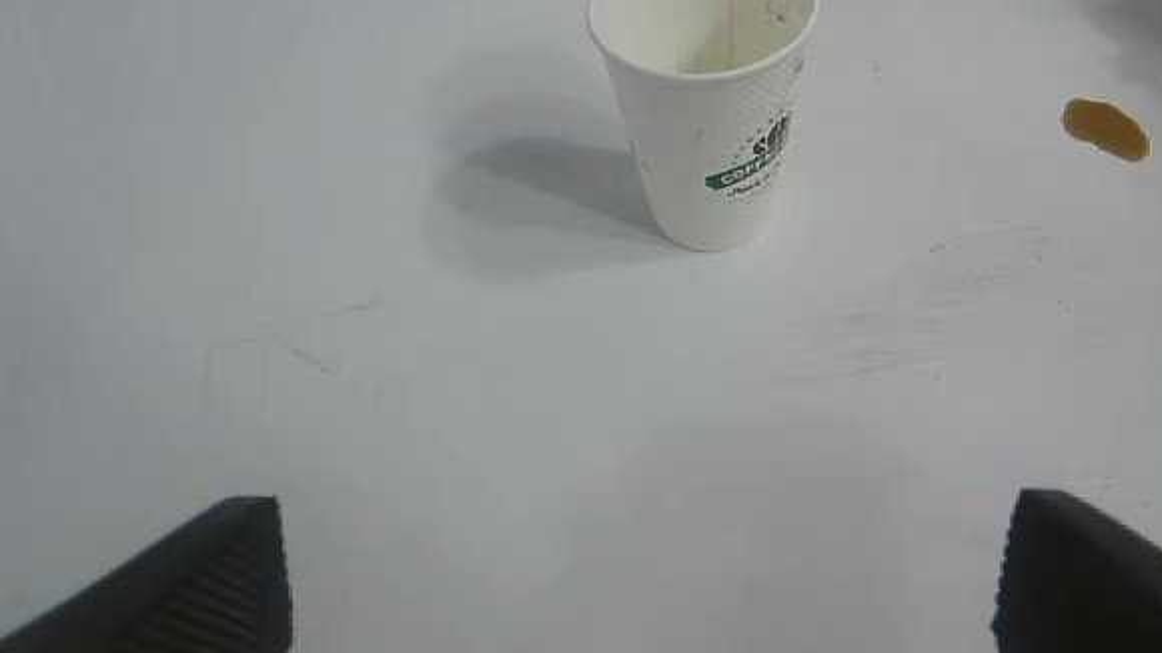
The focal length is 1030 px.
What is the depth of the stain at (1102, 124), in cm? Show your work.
Real span ~ 4.3 cm
Endpoints: (1065, 108), (1149, 146)
Span in the image = sqrt((1149 - 1065)**2 + (146 - 108)**2) = 92 px
Depth = focal length * real span / span in the image = 1030 * 4.3 / 92 = 48.1 cm
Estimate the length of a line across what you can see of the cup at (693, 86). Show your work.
Real span ~ 7.6 cm
Endpoints: (608, 67), (791, 109)
Span in the image = sqrt((791 - 608)**2 + (109 - 67)**2) = 188 px
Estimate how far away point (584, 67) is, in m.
0.571
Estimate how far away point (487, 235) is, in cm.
49.8
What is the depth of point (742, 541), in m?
0.392
